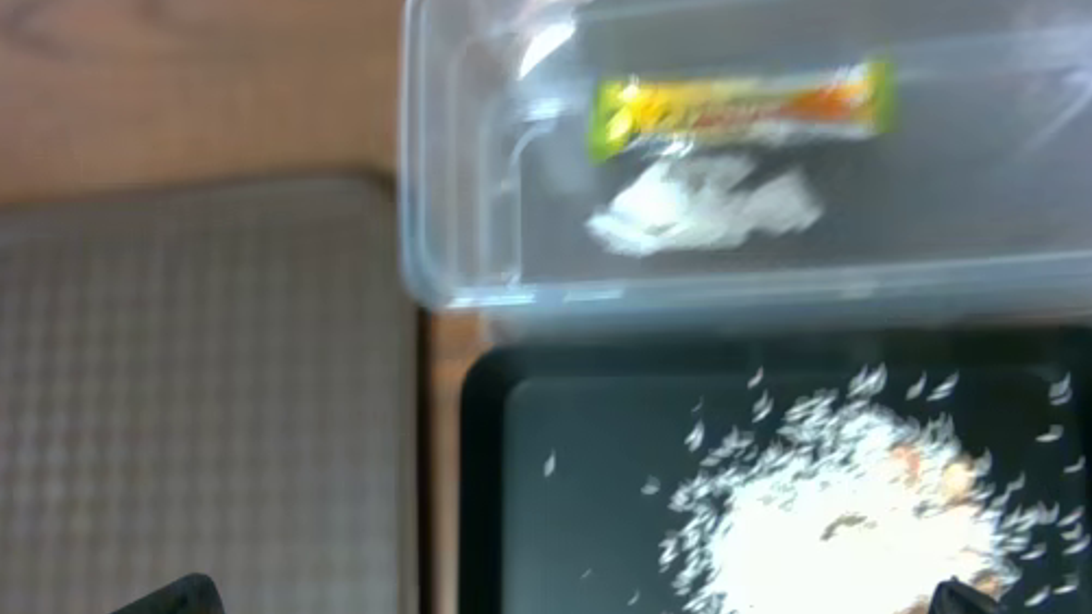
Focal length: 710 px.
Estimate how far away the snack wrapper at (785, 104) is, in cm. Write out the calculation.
Actual span ≈ 13.5 cm
Opposite edges: (593, 120), (891, 96)
Apparent span = √((891 − 593)² + (120 − 96)²) = 299 px
Depth = focal length × actual span / apparent span = 710 × 13.5 / 299 = 32.1 cm
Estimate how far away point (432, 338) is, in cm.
34.9
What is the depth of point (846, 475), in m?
0.309
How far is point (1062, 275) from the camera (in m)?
0.252
